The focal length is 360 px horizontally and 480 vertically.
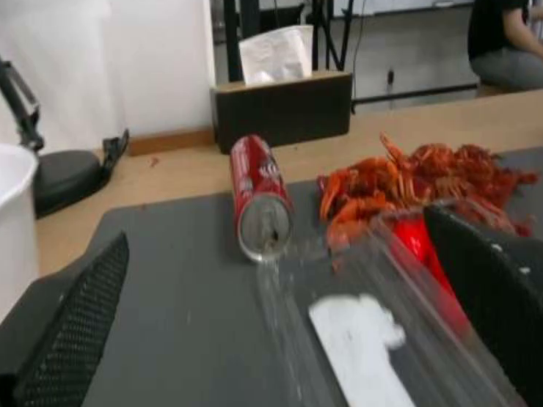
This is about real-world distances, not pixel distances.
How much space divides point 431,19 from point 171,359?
10.126 feet

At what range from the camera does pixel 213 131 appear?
2.057 feet

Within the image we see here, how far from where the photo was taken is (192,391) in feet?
0.753

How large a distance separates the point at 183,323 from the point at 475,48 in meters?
2.606

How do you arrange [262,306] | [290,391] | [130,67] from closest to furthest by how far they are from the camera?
1. [290,391]
2. [262,306]
3. [130,67]

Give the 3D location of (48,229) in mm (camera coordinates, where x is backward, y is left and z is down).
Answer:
(-411, 272, 24)

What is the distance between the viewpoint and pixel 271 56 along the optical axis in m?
0.603

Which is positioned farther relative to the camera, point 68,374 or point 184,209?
point 184,209

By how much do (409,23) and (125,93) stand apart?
8.856 ft

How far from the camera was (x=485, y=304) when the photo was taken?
0.097 metres

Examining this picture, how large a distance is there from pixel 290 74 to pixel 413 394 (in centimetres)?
47.2

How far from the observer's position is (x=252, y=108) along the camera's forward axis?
1.863 ft

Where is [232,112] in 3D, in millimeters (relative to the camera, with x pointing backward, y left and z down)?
(-560, 62, -108)

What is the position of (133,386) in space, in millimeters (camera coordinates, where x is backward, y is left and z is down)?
(-232, 93, 92)

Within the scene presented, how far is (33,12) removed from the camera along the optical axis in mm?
557

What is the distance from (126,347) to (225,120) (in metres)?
0.353

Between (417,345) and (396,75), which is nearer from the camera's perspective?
(417,345)

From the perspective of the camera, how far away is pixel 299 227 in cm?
38.7

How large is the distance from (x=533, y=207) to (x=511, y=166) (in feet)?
0.330

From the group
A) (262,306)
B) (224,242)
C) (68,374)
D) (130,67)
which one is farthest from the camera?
(130,67)

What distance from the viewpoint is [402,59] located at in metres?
2.875

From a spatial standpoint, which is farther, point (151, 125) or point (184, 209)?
point (151, 125)

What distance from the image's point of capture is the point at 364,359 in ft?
0.782
